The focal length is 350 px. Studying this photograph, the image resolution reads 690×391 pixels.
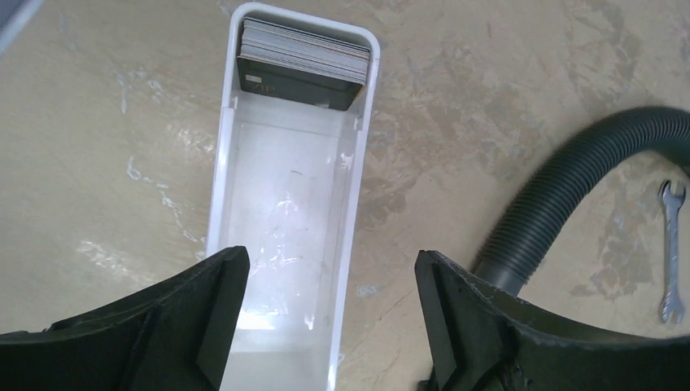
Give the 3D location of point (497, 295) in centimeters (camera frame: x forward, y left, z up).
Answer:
(9.4, -4.0, -2.6)

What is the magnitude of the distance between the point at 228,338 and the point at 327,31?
0.197 metres

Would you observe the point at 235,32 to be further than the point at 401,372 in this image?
No

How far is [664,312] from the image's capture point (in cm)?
41.3

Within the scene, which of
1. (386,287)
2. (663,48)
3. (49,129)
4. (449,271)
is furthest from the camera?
(663,48)

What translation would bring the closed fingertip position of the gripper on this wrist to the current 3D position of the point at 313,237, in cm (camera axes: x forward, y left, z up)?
(15.2, 2.4, -0.9)

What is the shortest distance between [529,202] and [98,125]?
1.177ft

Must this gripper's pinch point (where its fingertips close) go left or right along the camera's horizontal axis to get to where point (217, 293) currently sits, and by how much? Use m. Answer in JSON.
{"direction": "left", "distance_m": 0.035}

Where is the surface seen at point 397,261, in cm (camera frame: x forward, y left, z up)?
(32.3, -4.3, -5.8)

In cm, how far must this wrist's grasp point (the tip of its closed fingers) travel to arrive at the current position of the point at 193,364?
6.7

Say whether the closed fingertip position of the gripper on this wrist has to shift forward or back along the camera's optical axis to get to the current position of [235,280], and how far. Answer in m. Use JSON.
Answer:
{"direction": "back", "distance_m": 0.018}

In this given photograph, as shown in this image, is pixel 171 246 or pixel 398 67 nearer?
pixel 171 246

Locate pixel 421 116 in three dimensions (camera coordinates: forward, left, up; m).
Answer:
(0.316, -0.065, 0.074)

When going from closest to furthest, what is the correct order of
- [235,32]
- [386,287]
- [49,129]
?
1. [235,32]
2. [49,129]
3. [386,287]

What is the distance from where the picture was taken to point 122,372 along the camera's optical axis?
0.066 metres

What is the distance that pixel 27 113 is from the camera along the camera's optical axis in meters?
0.244

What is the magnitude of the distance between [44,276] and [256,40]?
0.761 ft

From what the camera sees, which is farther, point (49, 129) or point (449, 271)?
point (49, 129)

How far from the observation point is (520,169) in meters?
0.347

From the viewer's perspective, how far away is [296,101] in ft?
0.935

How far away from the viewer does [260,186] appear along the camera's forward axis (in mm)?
285

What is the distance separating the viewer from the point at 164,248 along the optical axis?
274 mm

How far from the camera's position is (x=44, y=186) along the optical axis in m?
0.250

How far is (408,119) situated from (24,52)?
290 mm

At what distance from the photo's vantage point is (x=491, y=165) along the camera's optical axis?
1.110ft

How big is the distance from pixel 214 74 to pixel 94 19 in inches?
3.43

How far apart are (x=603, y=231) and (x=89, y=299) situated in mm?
493
